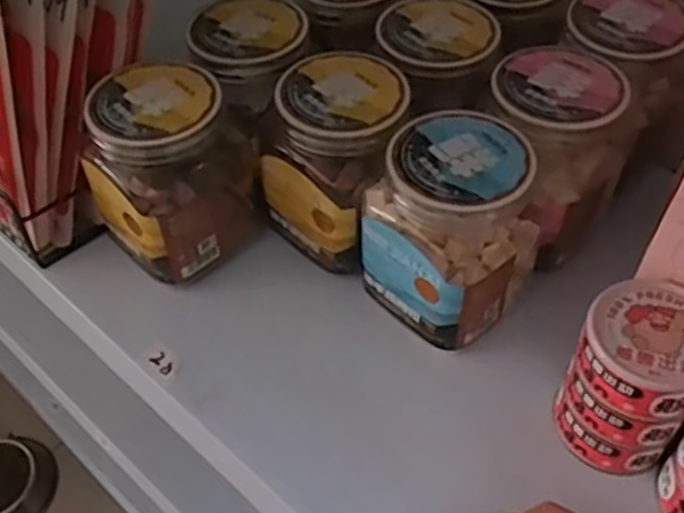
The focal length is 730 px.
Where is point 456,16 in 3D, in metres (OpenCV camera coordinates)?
(0.077, -0.162, 0.491)

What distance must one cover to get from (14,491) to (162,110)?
1.082 meters

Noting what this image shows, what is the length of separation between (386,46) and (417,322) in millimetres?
182

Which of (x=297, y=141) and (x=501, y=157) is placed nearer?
(x=501, y=157)

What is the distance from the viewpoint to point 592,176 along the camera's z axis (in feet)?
1.492

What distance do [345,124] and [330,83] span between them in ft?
0.124

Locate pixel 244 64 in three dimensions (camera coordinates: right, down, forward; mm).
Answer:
(-63, -124, 470)

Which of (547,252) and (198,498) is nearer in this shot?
(547,252)

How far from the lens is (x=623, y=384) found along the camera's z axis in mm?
352

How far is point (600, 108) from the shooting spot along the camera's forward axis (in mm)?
426

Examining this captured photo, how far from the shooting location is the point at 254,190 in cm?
50.1

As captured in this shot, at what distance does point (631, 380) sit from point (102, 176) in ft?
1.092

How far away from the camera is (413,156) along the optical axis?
40.4 cm

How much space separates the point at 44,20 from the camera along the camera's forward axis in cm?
42.5

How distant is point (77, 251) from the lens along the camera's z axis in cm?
51.6

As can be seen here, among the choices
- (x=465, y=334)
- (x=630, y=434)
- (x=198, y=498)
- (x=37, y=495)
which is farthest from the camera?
(x=198, y=498)

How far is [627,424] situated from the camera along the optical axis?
1.223ft

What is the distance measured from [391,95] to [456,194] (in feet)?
0.293

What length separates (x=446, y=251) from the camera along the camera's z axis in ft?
1.395

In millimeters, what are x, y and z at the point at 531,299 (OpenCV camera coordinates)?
(126, 29, 486)

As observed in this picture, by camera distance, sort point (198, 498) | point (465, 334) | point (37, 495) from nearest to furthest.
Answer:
1. point (465, 334)
2. point (37, 495)
3. point (198, 498)

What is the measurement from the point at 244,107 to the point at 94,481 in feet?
3.396

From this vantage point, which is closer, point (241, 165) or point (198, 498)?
point (241, 165)
